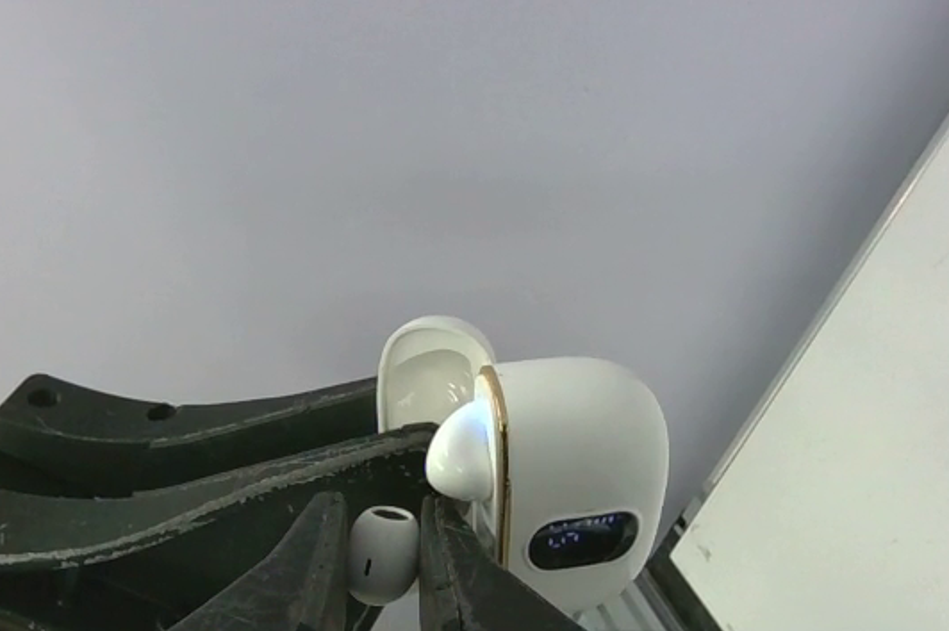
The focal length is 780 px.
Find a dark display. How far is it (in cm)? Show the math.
Location: (585, 540)
Opposite edges: (529, 550), (637, 532)
Span in the image = sqrt((637 - 529)**2 + (550 - 532)**2) = 109 px
Real span ~ 1.9 cm
Depth = focal length * real span / span in the image = 780 * 1.9 / 109 = 13.6 cm
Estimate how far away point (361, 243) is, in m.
0.51
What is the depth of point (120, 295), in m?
0.50
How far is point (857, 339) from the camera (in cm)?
51.2
